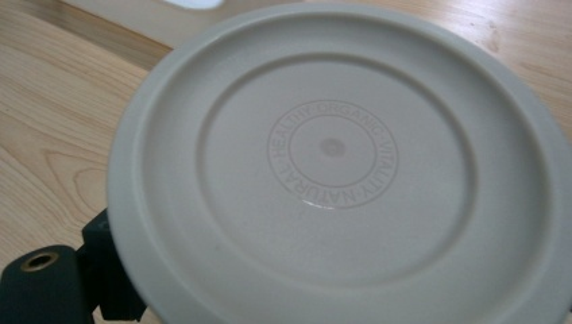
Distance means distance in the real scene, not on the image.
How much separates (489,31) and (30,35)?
38.4cm

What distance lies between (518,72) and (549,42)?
0.169 ft

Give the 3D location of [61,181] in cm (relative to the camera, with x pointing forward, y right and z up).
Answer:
(16.7, -12.9, -1.1)

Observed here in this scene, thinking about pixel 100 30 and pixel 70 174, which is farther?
pixel 100 30

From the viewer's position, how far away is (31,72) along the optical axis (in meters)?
0.220

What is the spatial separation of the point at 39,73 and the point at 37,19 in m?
0.080

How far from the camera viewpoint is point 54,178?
16.8 cm

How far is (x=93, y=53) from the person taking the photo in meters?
0.232

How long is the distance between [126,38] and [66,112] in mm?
84

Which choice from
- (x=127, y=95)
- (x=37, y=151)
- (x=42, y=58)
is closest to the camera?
(x=37, y=151)

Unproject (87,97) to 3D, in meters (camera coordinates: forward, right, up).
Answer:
(0.204, -0.139, 0.045)

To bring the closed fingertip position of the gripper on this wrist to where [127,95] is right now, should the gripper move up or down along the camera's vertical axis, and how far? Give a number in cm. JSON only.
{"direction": "up", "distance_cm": 5.3}

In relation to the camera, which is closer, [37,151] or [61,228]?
[61,228]

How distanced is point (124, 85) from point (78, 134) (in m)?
0.048

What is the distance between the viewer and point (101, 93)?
20.6 cm

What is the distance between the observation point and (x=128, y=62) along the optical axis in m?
0.224

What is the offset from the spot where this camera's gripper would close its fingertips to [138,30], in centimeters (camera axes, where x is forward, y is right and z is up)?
(12.4, -12.8, 11.3)

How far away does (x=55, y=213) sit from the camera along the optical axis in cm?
15.6

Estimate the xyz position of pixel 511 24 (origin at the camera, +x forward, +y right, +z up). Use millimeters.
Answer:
(247, 192, 116)

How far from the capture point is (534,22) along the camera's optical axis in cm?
24.8

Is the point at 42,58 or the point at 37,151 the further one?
the point at 42,58

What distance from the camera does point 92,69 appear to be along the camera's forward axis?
221 millimetres

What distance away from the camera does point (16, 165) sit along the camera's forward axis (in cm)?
17.3

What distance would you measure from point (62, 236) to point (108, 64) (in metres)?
0.138

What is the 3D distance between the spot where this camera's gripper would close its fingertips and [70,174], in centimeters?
14.6

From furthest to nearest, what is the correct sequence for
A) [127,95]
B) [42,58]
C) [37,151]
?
[42,58] > [127,95] > [37,151]
